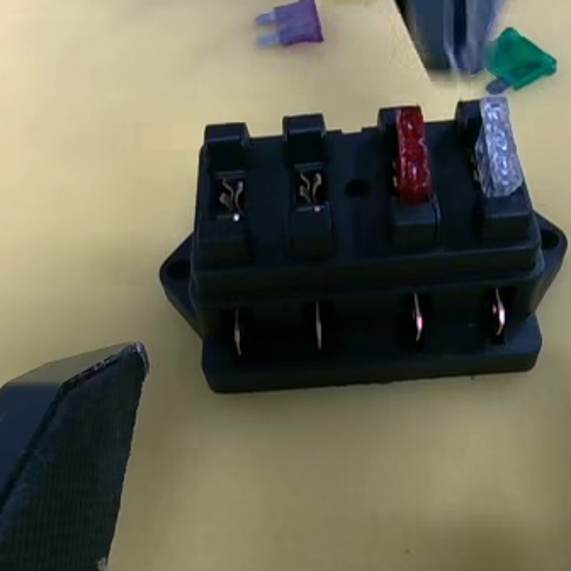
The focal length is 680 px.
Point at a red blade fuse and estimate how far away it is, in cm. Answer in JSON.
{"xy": [412, 177], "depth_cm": 11.3}
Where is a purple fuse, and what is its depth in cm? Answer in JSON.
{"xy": [294, 22], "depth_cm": 19.1}
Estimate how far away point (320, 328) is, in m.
0.12
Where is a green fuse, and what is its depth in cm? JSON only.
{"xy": [517, 62], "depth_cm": 17.3}
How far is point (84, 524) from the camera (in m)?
0.08
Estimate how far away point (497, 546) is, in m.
0.11
